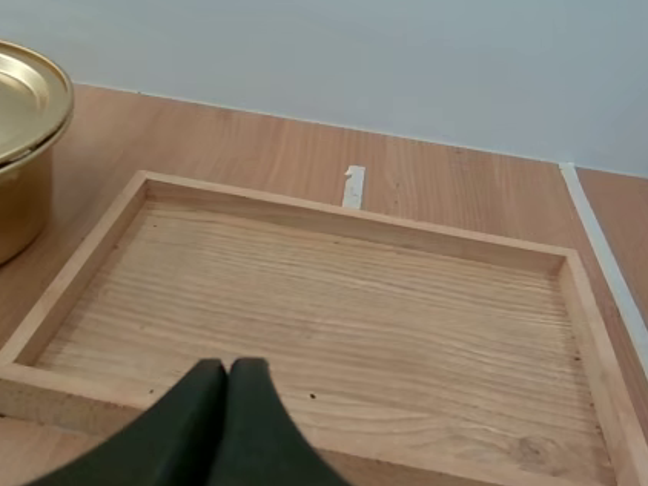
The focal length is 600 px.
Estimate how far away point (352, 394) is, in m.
0.26
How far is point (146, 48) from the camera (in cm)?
47.2
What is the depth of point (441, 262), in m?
0.34
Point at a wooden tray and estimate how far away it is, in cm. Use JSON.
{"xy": [327, 310], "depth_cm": 30.0}
